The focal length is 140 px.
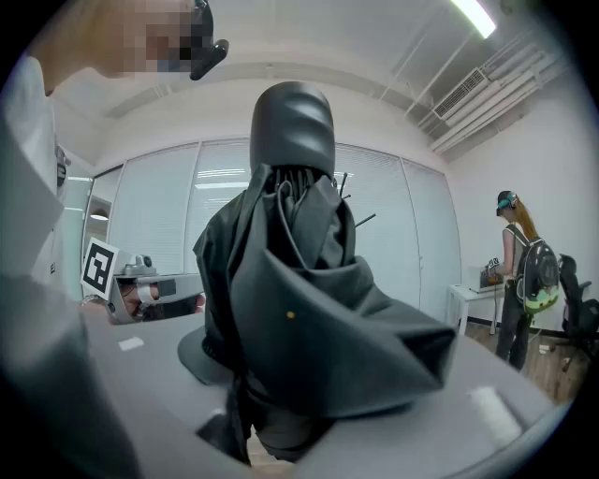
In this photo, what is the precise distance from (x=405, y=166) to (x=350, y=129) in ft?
3.06

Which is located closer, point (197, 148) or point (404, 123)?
point (197, 148)

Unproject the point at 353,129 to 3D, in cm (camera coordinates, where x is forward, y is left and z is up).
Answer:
(160.3, -75.0, 146.9)

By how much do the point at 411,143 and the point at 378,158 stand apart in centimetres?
93.0

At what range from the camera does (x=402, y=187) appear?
1.54 m

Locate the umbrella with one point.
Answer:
(299, 300)

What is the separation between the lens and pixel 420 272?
1398 mm

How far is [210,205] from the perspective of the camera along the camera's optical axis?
1213 mm

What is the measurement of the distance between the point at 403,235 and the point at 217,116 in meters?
2.73

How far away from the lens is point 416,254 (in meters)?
1.42

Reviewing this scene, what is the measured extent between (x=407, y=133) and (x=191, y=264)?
3.52 metres

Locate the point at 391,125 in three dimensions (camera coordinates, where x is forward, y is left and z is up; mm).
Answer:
(1700, -1510, 1798)

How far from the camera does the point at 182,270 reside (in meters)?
1.09

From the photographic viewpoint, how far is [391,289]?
1.34 meters

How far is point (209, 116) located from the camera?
1.32 m

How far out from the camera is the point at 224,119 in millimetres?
1339
